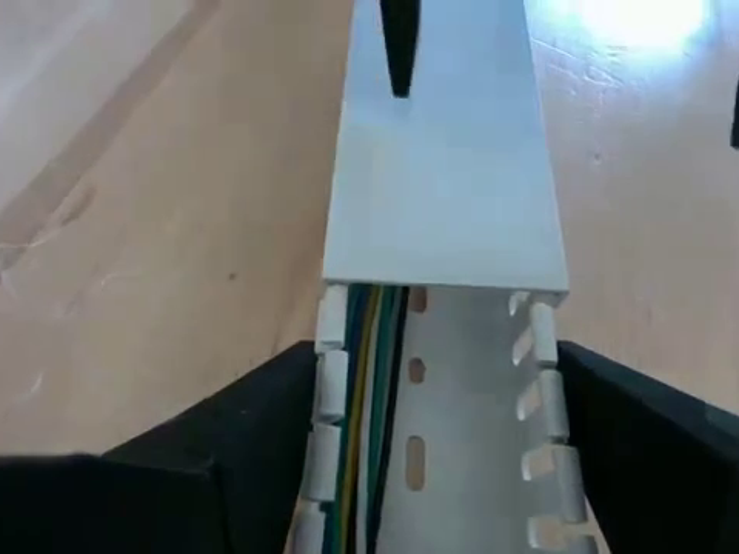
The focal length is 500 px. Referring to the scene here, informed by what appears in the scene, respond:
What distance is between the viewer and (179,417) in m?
0.071

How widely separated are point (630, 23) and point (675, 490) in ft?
0.768

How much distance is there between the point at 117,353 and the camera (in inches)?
5.56

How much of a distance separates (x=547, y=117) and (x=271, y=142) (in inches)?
4.23

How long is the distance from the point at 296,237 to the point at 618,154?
4.97 inches

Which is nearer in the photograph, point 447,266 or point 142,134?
point 447,266

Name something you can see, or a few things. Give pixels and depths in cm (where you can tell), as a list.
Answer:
- cables (376,370)
- white slotted duct (442,185): 11.1 cm

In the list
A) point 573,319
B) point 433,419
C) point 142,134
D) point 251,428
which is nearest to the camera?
point 251,428

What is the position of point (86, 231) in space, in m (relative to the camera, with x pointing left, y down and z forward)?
(0.090, -0.015, 0.160)

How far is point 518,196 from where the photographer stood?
11.0 cm

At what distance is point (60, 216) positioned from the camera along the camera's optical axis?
0.162 m

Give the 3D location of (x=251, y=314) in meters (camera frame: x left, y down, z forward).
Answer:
(0.035, 0.011, 0.149)

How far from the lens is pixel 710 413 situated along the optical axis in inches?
2.73

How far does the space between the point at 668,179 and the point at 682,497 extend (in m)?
0.154

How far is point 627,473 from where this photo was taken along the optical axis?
0.076 metres

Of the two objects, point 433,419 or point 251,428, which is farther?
point 433,419

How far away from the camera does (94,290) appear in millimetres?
150

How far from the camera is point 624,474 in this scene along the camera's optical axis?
0.076m
